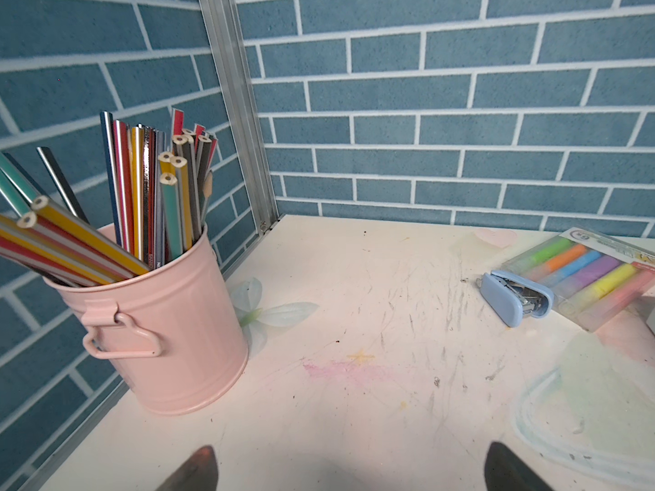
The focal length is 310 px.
### What is the Euclidean distance between the spot at (x=319, y=273) and the small blue stapler at (x=515, y=297) (centimeters)? A rough figure will do. Say it as you would aloud.
twenty-one centimetres

### How far off is the small blue stapler at (x=515, y=297) from whoever took this picture (centimeters)? A rough figure will do. Say it as you would aloud.
twenty-six centimetres

### What's the spatial distance between the spot at (x=185, y=149) and the spot at (x=276, y=224) (centimeters)? A rough figure will do. Say it as you would aloud.
thirty-seven centimetres

### How distant is the spot at (x=221, y=313) from the spot at (x=246, y=464) (centimeters)? A rough figure will do. Say it as you would aloud.
ten centimetres

### What's the length of the vector from the spot at (x=72, y=422) to the spot at (x=51, y=304) (centimeters)? A rough figure will do. Say it as you would aloud.
eleven centimetres

### distance from camera to the spot at (x=221, y=313) (centimeters)? A rough figure will do. Say it as you would aloud.
twenty-four centimetres

### Quick one: the spot at (x=51, y=304) or the spot at (x=246, y=464), which is farther out from the camera?
the spot at (x=51, y=304)

### camera to the spot at (x=319, y=273) distance pls
Answer in centimeters. A rough figure will do. Say it as you would aloud.
thirty-seven centimetres

